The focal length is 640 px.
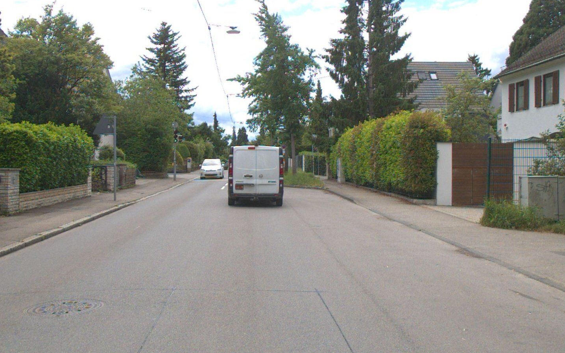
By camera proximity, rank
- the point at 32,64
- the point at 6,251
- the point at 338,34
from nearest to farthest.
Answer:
1. the point at 6,251
2. the point at 32,64
3. the point at 338,34

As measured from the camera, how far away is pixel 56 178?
19701 millimetres

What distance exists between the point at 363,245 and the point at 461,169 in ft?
36.8

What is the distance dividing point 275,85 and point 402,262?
2860 cm

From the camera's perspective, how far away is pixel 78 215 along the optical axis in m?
17.2

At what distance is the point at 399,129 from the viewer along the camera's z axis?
2384 cm

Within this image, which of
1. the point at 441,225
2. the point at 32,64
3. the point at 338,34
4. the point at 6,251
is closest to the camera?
the point at 6,251

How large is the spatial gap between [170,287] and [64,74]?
2830 centimetres

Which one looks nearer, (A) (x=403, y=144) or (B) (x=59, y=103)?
(A) (x=403, y=144)

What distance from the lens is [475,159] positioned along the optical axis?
22.0m

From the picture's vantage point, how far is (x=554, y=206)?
14.9 meters

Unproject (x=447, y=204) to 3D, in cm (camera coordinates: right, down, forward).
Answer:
(569, 92, 2202)

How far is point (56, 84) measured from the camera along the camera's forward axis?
33.9 meters

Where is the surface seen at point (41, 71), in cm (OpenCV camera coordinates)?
(-1240, -514, 3251)

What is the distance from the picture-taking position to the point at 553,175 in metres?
15.3

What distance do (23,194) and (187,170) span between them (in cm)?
4629

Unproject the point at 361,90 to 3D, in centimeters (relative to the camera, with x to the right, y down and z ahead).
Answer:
(513, -532, 4125)

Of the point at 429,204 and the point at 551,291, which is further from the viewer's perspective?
the point at 429,204

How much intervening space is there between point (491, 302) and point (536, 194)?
8.51 meters

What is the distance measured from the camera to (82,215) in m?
17.3

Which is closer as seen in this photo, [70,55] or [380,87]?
[70,55]

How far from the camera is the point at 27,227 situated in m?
13.9

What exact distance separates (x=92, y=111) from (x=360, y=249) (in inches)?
966
